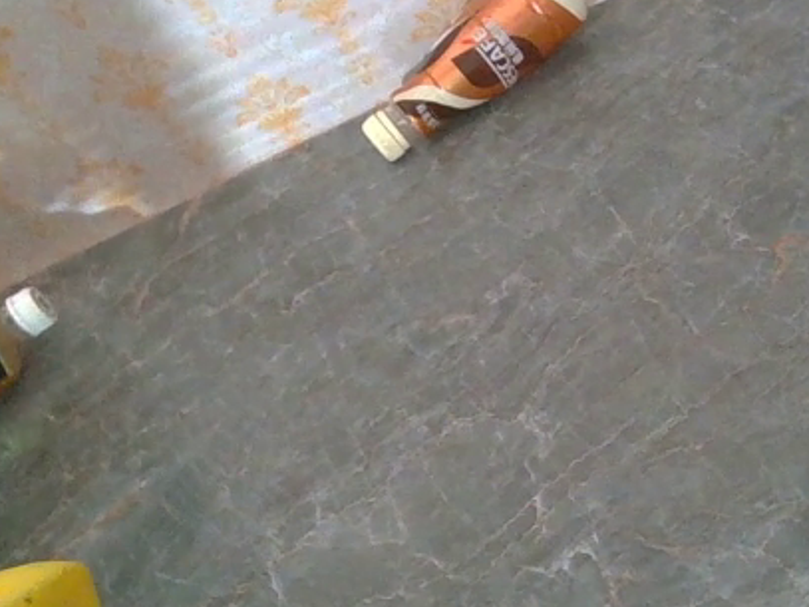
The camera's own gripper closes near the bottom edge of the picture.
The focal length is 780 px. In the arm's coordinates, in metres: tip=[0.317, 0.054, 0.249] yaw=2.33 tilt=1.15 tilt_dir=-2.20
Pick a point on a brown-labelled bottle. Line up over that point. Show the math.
Brown-labelled bottle: at (485, 32)
Spot straight below the gripper: below the picture
Error right in the picture ≈ -0.069 m
Error up in the picture ≈ 0.409 m
Picture right, in the arm's axes = (cos(yaw), sin(yaw)) = (cos(2.33), sin(2.33)) = (-0.688, 0.725)
Picture up, in the arm's axes = (-sin(yaw), cos(yaw)) = (-0.725, -0.688)
Move = error right * picture right + error up * picture up = -0.069 * (-0.688, 0.725) + 0.409 * (-0.725, -0.688) = (-0.249, -0.331) m
Target = tip + move = (0.317, 0.054) + (-0.249, -0.331) = (0.068, -0.277) m
Distance to move = sqrt((-0.249)^2 + (-0.331)^2) = 0.414 m
Lined up before moving (within 0.02 m)? 0.414 >= 0.02, so no
